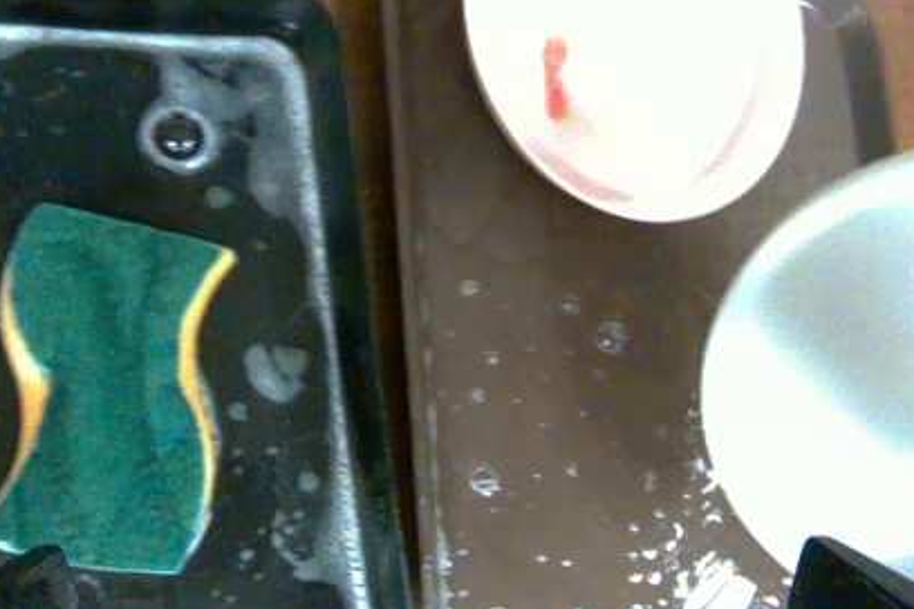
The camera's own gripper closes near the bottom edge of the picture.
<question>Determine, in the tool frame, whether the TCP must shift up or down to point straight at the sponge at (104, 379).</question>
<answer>down</answer>
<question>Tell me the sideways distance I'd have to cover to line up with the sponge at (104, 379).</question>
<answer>122 millimeters left</answer>
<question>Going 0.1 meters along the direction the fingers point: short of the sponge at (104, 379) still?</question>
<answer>yes</answer>
